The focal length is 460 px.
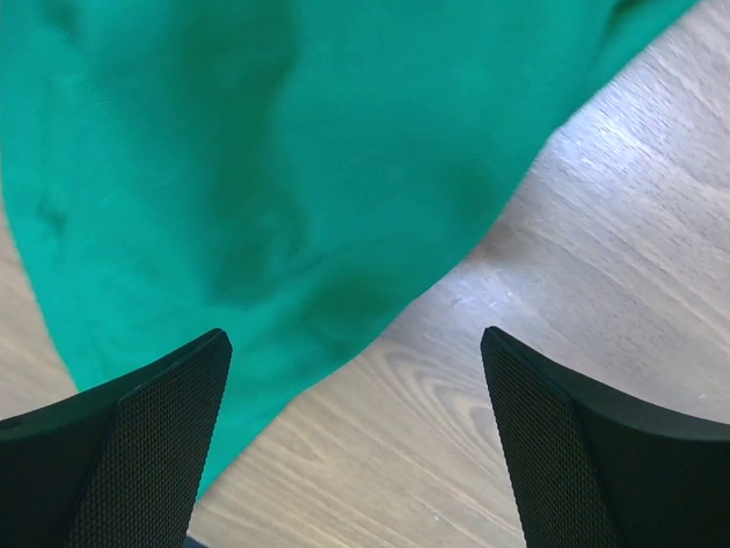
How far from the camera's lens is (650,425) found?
0.07m

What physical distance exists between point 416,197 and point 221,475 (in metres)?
0.20

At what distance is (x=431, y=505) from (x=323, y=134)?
0.20 meters

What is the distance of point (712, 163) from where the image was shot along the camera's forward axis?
0.15 m

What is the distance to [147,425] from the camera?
0.10m

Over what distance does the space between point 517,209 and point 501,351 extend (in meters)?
0.06

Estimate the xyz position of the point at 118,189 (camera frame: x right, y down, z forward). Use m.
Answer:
(-0.084, -0.029, 0.156)

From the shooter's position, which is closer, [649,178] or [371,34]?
[371,34]

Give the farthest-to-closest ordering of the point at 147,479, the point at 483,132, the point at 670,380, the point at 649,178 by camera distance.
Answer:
the point at 670,380, the point at 649,178, the point at 483,132, the point at 147,479

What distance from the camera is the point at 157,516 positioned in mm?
100

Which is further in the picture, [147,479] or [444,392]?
[444,392]

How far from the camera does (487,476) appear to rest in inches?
8.77

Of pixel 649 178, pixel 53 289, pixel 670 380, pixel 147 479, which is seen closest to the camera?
pixel 147 479

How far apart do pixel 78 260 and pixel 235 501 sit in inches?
6.42

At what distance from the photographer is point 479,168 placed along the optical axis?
0.13 m

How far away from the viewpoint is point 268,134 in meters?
0.13

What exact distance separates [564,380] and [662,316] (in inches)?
4.24

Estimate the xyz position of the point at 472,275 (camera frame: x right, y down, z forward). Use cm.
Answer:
(4.2, 0.0, 18.0)

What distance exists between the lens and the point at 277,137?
0.423 feet

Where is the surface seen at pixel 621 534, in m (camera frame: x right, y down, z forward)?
(0.039, 0.040, 0.069)

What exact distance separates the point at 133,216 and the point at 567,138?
0.15 meters

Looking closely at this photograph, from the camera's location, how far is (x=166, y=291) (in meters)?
0.17

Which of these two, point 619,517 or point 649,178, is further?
point 649,178
